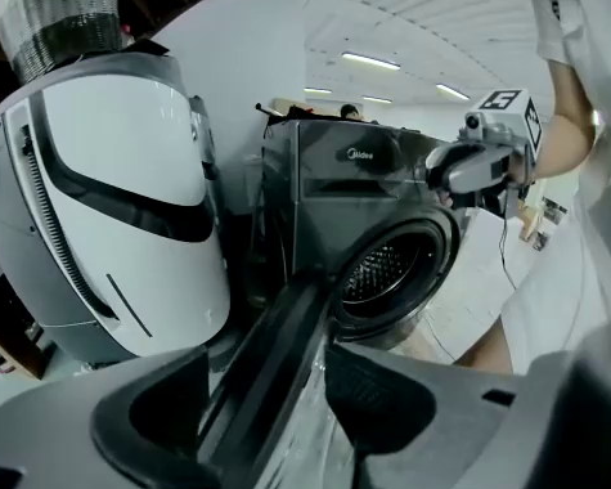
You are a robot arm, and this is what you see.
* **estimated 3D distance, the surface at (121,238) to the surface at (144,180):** 13.3 centimetres
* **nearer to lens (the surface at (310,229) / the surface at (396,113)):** The surface at (310,229)
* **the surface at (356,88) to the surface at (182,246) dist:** 686.0 centimetres
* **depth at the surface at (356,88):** 501.9 centimetres
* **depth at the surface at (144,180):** 30.3 centimetres
